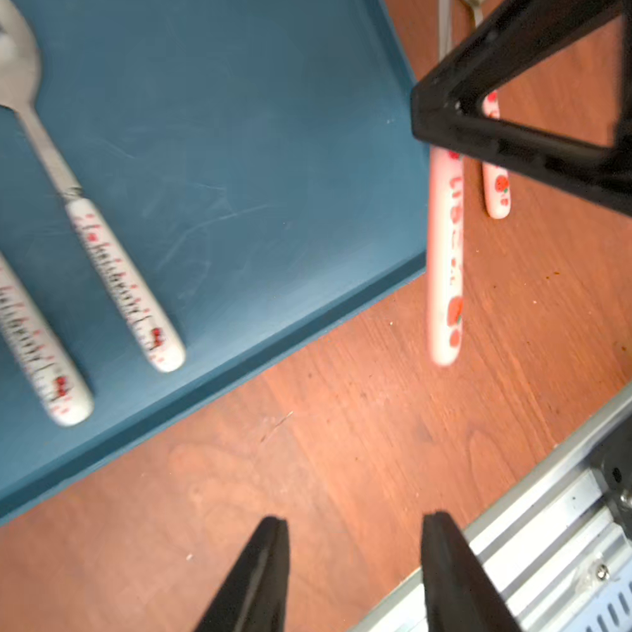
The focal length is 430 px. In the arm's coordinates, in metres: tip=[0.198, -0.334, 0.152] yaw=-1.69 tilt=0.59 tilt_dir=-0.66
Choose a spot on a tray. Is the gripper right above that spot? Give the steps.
Tray: at (227, 109)
Spot straight below the gripper: (276, 391)
Offset right in the picture ≈ -0.027 m
Offset up in the picture ≈ 0.134 m
Picture right, in the arm's axes = (cos(yaw), sin(yaw)) = (cos(-1.69), sin(-1.69)) = (-0.119, -0.993)
Picture up, in the arm's axes = (-sin(yaw), cos(yaw)) = (0.993, -0.119)
Move = offset right × picture right + offset up × picture up = -0.027 × (-0.119, -0.993) + 0.134 × (0.993, -0.119) = (0.136, 0.011) m
New position = tip + move = (0.198, -0.334) + (0.136, 0.011) = (0.334, -0.323) m
Length of the move = √(0.136² + 0.011²) = 0.136 m
Lined up (within 0.02 m)? 0.136 ≥ 0.02, so no
